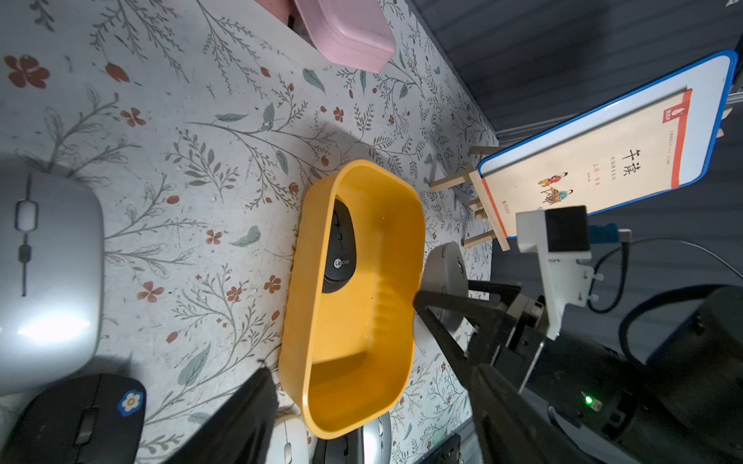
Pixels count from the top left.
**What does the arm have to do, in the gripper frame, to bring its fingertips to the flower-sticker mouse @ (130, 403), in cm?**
You'd move 15.2 cm left, 7.7 cm down and 3.8 cm forward.

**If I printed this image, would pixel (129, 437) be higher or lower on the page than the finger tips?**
In the image, pixel (129, 437) appears lower than the finger tips.

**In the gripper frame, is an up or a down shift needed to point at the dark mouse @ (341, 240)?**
In the gripper's frame, the vertical direction toward the dark mouse @ (341, 240) is down.

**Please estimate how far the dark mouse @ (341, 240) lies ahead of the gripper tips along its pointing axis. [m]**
The dark mouse @ (341, 240): 0.180 m.

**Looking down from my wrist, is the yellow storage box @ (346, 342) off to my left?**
Yes.

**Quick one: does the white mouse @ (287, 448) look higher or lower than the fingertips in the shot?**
In the shot, the white mouse @ (287, 448) appears lower than the fingertips.

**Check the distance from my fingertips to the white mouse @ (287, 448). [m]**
That's about 0.214 m.

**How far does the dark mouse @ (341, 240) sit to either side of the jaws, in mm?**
My estimate is 30 mm left.

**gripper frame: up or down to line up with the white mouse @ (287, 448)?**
To aim directly at the white mouse @ (287, 448), the end effector must shift, in its own frame, down.

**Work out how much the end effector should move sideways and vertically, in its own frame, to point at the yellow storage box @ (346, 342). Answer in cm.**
In the gripper's own frame, pointing the fingers straight at the yellow storage box @ (346, 342) calls for a shift of 2.9 cm left and 17.2 cm down.

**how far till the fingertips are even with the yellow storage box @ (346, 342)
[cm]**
Close to 16.8 cm.

